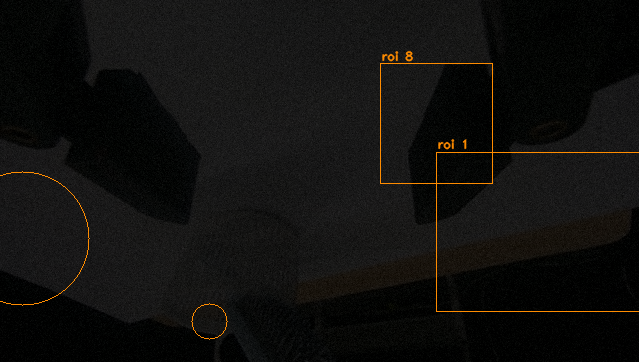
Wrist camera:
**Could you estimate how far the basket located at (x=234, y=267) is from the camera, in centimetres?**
~29.6 centimeters.

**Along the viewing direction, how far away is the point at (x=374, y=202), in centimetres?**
~32.8 centimeters.

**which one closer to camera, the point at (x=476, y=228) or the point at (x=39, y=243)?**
The point at (x=476, y=228).

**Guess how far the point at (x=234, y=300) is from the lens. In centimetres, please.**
~28.6 centimeters.

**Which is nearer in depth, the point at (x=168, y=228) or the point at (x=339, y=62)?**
The point at (x=339, y=62).

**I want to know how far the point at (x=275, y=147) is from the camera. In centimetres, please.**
~28.3 centimeters.

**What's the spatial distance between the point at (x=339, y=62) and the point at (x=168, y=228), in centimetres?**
~29.4 centimeters.

